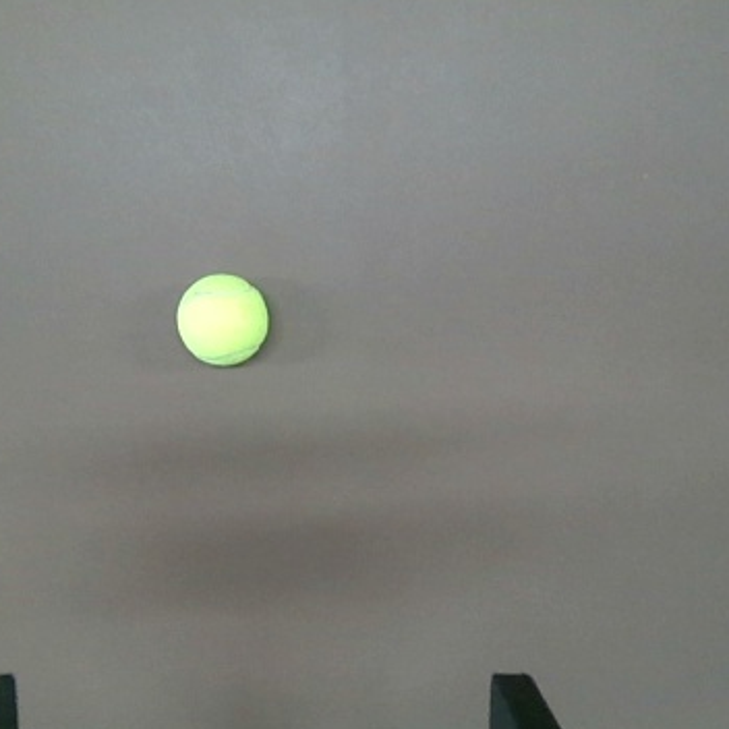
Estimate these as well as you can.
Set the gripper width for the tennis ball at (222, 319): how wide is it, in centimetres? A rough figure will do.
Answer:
7 centimetres
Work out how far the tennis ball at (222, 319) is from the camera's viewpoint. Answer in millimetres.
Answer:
573 millimetres
